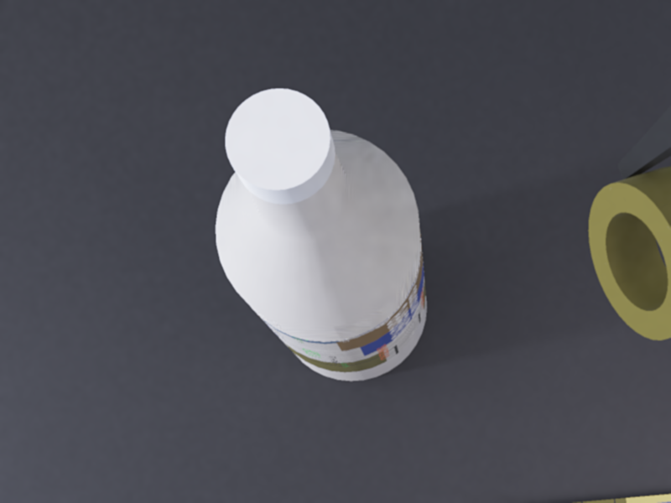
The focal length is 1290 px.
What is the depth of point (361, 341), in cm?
52.5
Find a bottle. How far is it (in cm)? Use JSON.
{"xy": [321, 238], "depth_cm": 42.9}
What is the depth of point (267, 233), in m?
0.432
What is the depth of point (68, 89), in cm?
70.0
